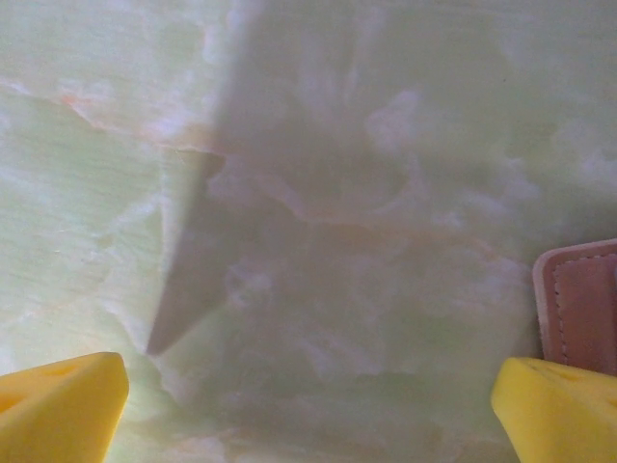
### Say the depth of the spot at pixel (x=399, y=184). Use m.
0.090 meters

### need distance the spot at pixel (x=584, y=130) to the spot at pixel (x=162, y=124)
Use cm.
9.9 centimeters

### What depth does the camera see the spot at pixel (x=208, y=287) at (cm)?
9.5 centimeters

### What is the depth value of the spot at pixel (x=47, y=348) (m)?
0.100 meters

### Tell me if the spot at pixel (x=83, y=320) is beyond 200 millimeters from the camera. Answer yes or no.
no

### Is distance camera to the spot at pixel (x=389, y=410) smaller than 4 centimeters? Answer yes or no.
no

